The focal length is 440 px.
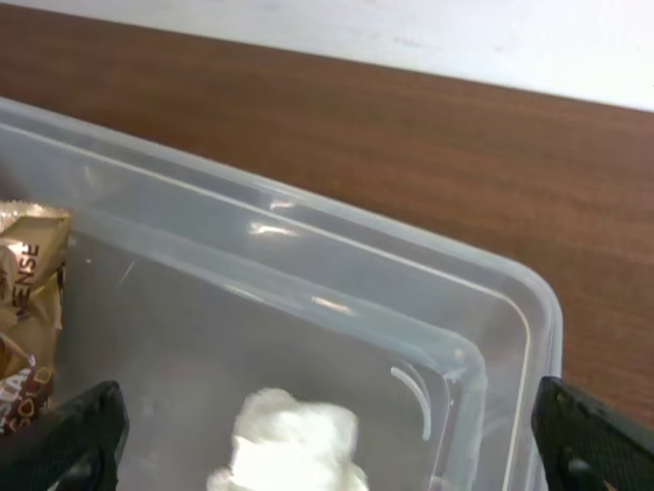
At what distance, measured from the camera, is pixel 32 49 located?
43.6cm

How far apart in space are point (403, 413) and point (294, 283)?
9.3cm

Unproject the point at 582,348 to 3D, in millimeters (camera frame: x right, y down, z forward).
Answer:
(144, 58, 245)

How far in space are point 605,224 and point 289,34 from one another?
0.298 meters

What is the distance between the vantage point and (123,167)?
0.213 metres

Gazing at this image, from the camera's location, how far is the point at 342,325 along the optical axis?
9.82 inches

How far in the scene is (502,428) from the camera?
0.478ft

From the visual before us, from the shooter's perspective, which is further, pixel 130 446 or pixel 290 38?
pixel 290 38

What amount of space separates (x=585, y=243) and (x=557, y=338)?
0.173 m

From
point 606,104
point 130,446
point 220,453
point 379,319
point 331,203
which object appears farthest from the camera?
point 606,104

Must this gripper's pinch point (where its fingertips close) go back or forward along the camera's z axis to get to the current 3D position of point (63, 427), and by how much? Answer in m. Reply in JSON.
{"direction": "back", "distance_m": 0.025}

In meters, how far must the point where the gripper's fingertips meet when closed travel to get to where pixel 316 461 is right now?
0.093

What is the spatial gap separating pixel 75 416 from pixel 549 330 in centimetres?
13.0

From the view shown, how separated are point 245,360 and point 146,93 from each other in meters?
0.269

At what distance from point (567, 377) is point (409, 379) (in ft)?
0.286

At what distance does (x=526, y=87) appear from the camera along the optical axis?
36.3 centimetres

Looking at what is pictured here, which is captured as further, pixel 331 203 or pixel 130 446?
pixel 331 203

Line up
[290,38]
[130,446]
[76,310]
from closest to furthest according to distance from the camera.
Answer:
[130,446] < [76,310] < [290,38]

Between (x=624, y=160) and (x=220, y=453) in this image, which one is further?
(x=624, y=160)

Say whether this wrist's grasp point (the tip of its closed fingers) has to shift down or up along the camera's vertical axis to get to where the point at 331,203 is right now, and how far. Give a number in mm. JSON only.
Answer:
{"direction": "up", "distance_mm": 50}

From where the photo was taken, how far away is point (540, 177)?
31.3 cm

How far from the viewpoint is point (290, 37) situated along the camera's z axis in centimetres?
39.7

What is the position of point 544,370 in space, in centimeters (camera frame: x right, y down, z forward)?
(6.6, 3.8, 13.2)

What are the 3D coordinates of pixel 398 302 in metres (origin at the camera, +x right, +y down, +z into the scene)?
(0.037, 0.029, 0.226)

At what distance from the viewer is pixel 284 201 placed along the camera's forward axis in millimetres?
183

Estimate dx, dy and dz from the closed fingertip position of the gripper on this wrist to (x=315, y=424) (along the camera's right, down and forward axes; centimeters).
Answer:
(-0.5, 4.0, 8.6)

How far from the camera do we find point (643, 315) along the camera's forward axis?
253 mm
